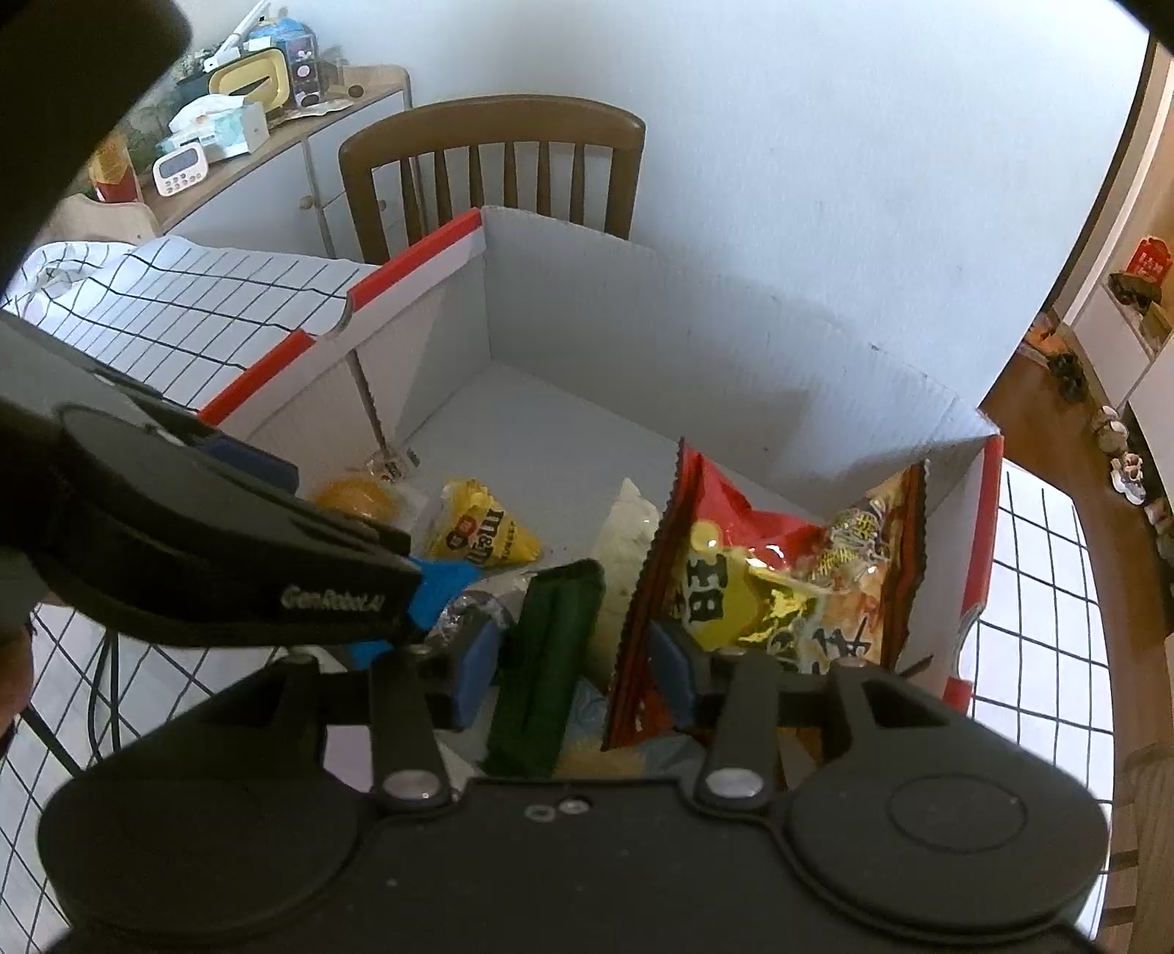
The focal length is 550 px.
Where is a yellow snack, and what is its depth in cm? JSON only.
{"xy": [478, 531], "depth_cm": 23.1}
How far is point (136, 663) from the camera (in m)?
0.213
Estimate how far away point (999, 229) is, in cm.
64.8
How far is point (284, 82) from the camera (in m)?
0.641
